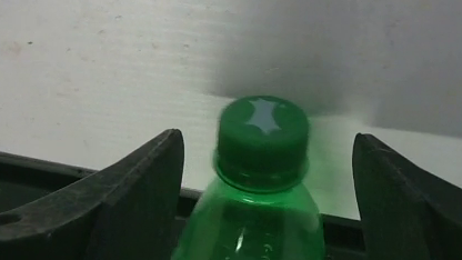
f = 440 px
Can you tell me the distance from the gripper's fingers to the green cap near x=262, y=128?
The gap is 0.4 cm.
